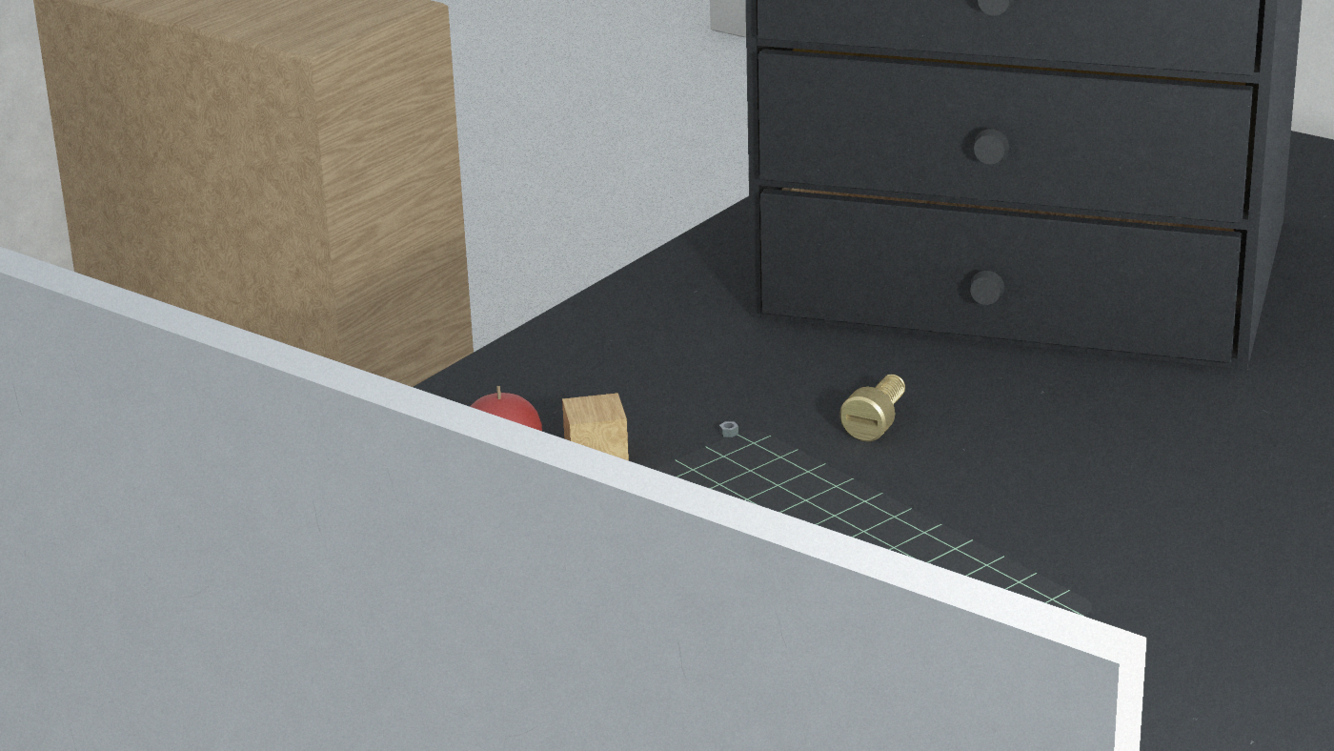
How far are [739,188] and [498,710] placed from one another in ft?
11.061

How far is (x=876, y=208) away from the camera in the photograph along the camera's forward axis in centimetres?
204.4

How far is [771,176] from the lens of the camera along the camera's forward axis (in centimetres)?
205.9

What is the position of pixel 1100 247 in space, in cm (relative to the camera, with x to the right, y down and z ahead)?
(34.2, -10.1, 200.0)

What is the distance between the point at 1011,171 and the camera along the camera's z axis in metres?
1.994

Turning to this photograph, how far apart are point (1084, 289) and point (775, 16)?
12.92 inches

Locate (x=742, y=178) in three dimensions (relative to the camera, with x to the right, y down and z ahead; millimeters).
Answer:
(134, -347, 4474)

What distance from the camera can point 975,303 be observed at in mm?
2055

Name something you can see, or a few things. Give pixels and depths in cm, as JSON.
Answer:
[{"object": "nut", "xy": [729, 429], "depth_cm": 194.4}]

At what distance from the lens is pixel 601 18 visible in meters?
5.266

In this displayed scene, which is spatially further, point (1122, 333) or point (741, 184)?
point (741, 184)

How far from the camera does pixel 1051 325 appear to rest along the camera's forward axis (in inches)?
80.43

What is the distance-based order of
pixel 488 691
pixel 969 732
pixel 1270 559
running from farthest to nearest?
pixel 1270 559
pixel 488 691
pixel 969 732

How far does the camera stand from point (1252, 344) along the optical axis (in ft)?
6.720

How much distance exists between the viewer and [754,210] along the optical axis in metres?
2.091

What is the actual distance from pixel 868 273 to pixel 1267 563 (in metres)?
0.455

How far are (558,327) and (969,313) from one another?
34.4 cm

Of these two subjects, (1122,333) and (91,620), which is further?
(1122,333)
